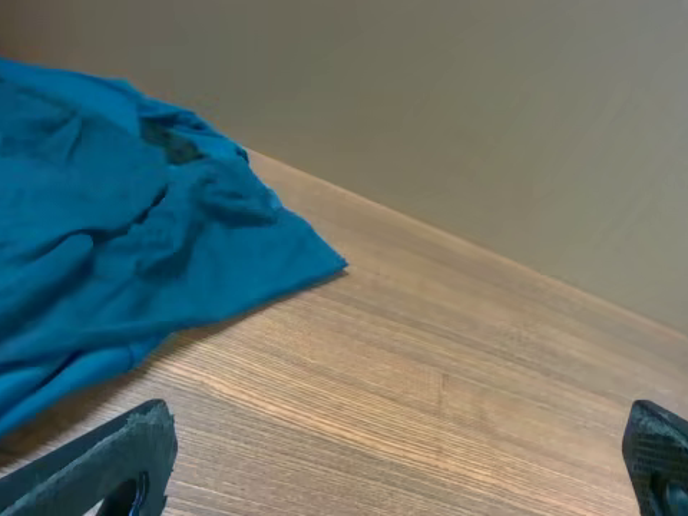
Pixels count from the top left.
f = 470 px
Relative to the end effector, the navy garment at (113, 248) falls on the left.
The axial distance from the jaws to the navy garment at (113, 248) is 0.192 meters.
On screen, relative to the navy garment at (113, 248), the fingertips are lower.
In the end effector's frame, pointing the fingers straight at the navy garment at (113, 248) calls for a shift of 0.181 meters left and 0.049 meters down.
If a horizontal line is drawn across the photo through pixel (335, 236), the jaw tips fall below it.
